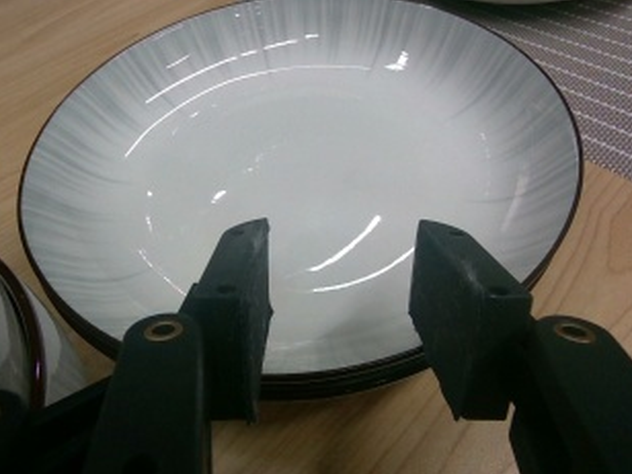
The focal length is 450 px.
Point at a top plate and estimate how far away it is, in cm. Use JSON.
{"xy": [345, 117], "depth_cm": 19.1}
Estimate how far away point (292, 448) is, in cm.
12.6
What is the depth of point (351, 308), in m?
0.143
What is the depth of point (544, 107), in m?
0.148
